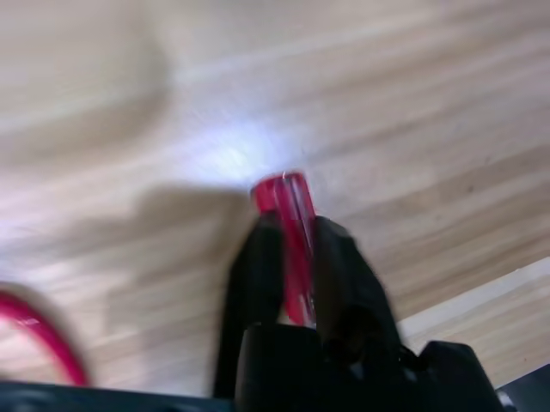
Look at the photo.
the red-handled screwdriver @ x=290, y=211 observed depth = 12 cm
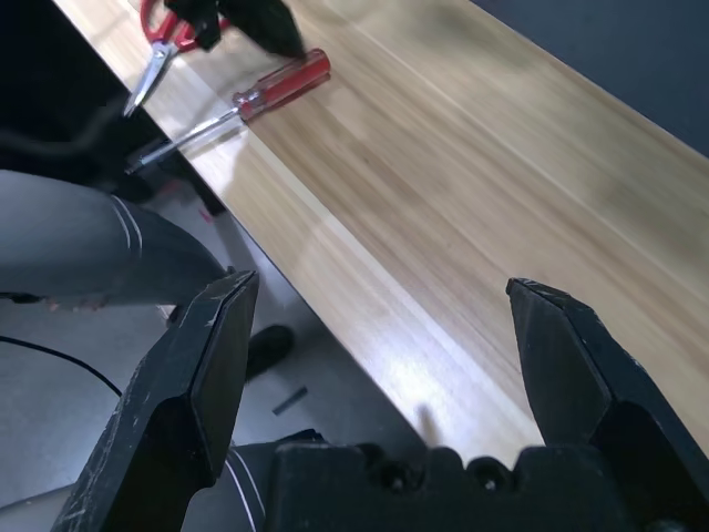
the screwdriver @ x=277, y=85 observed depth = 35 cm
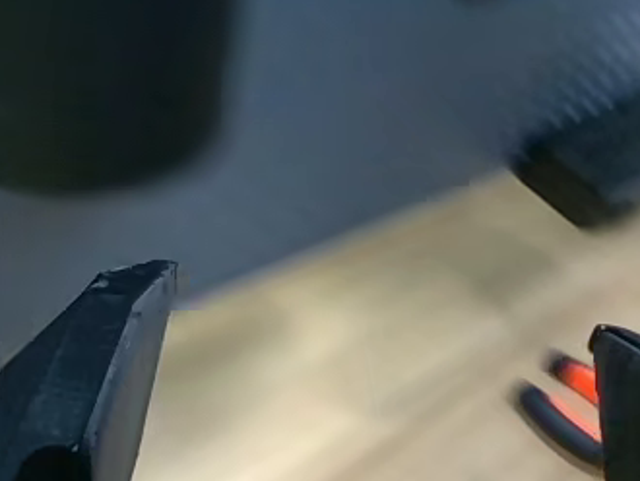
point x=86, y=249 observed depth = 30 cm
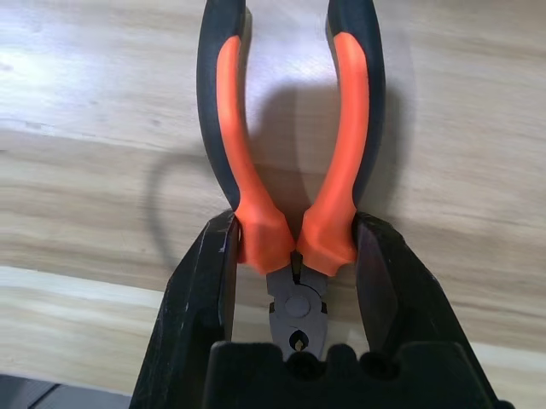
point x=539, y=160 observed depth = 12 cm
